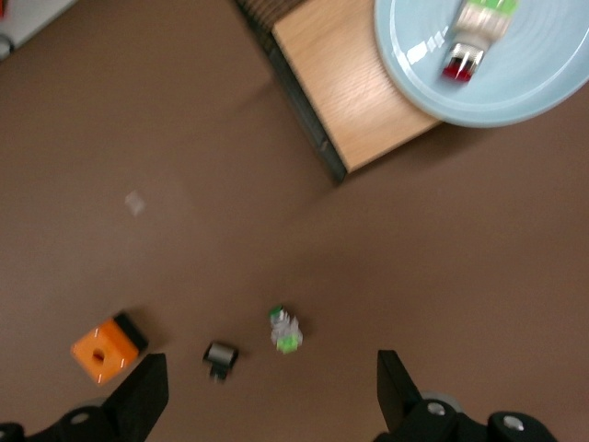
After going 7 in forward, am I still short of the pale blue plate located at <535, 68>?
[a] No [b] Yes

a

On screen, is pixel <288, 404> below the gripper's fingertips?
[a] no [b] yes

b

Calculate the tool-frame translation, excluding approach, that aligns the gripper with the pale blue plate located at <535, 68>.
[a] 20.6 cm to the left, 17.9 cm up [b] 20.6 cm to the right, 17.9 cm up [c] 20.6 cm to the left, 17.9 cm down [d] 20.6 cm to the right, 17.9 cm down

b

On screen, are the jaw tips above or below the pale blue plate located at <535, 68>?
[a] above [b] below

b

